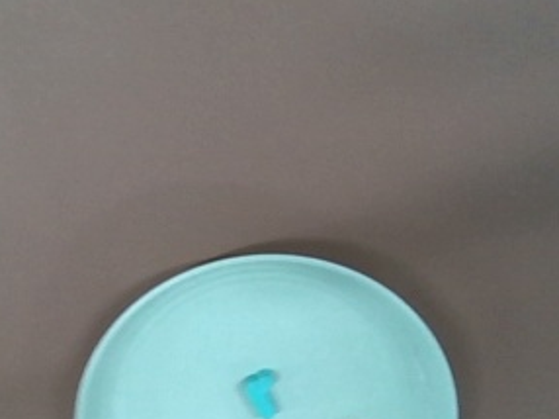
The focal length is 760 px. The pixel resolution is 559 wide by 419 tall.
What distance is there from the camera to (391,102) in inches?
14.79

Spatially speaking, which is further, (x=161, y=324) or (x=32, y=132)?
(x=161, y=324)

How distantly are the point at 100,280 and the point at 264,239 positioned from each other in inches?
3.47

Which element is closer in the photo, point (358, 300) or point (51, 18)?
point (51, 18)

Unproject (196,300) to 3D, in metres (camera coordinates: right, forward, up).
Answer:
(-0.044, 0.390, -0.047)

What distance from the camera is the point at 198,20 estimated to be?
14.14 inches

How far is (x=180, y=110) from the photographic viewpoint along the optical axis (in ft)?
1.210

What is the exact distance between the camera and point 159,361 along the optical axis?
39.7 cm

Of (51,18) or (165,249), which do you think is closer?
(51,18)

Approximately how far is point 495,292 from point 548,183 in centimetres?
6.1

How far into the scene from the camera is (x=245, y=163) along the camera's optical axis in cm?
37.8

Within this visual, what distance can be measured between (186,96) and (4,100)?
8.9 centimetres

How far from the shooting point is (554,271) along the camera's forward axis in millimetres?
403

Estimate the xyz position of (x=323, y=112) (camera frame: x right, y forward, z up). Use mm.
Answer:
(20, 374, 46)

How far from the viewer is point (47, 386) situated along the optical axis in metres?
0.401

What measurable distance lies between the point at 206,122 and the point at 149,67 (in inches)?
1.47

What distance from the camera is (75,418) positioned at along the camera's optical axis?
384mm

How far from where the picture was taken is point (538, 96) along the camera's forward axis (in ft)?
1.247

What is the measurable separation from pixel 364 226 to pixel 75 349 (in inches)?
6.55

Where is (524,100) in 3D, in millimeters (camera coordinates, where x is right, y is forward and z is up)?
(115, 380, 51)
